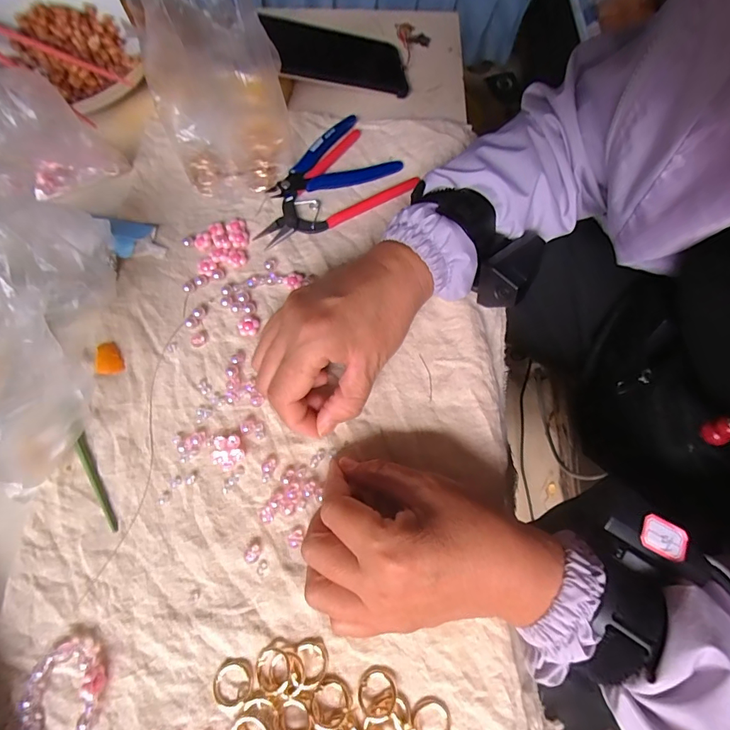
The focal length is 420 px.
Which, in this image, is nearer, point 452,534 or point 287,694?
point 452,534

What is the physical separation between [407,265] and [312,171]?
6.44 inches

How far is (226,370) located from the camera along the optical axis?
30.9 centimetres

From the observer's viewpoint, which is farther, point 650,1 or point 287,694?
point 650,1

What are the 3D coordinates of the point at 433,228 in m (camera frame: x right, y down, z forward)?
(0.047, -0.093, 0.275)

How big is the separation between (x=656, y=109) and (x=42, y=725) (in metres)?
0.492

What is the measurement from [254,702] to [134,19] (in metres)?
0.512

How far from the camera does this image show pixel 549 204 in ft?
1.021

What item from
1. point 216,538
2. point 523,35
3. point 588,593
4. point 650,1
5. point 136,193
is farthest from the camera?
point 523,35

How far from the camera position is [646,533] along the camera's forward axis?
243 millimetres

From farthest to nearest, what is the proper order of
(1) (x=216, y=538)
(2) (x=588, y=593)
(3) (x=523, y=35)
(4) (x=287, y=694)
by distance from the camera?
(3) (x=523, y=35)
(1) (x=216, y=538)
(4) (x=287, y=694)
(2) (x=588, y=593)

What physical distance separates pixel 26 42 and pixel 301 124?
0.281 metres

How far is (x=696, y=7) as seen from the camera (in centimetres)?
19.3

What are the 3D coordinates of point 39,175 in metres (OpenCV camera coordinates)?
(-0.276, -0.162, 0.354)

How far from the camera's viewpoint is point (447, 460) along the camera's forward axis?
28.9 cm

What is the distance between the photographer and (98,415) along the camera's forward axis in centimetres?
30.6

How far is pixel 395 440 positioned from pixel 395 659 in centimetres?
12.9

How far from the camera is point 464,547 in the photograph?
224 millimetres

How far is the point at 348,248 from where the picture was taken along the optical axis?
35.0cm

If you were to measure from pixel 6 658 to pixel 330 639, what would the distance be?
192 mm

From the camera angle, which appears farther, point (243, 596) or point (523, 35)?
point (523, 35)

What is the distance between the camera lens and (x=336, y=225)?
0.355m

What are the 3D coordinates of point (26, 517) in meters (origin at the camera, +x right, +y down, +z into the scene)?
(-0.223, 0.100, 0.288)
